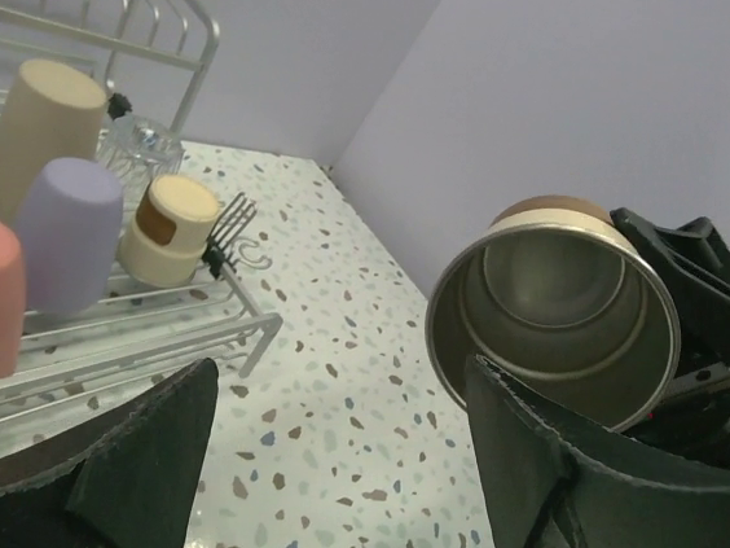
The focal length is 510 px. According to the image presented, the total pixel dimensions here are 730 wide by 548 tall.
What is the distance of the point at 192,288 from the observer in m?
0.530

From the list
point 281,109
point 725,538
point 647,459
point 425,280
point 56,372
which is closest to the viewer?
point 725,538

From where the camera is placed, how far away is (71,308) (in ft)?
1.317

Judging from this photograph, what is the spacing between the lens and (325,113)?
3.001 feet

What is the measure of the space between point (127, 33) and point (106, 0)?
0.124 ft

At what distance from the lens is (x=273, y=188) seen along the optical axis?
0.826 m

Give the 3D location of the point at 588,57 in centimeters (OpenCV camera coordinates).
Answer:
(32.0, -31.0, 71.9)

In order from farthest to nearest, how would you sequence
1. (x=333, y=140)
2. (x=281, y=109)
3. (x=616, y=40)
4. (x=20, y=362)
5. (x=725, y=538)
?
(x=333, y=140) → (x=281, y=109) → (x=616, y=40) → (x=20, y=362) → (x=725, y=538)

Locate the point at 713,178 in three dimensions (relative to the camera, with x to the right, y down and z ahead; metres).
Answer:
(0.442, -0.121, 0.628)

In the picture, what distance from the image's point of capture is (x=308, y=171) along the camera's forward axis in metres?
0.944

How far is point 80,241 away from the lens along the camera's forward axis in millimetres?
365

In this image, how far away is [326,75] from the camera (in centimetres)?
85.3

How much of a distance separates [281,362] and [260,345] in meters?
0.073

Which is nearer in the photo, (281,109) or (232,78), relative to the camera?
(232,78)

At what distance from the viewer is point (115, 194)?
37.2 centimetres

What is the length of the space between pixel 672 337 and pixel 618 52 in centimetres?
67.4

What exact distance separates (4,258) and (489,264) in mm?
263

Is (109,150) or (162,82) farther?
(162,82)

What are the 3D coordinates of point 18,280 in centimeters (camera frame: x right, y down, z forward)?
(-20.3, 0.4, 29.6)

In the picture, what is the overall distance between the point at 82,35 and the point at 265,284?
0.327 meters

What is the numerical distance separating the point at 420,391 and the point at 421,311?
0.594 feet

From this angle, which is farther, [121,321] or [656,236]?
[121,321]

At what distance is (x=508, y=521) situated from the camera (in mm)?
106
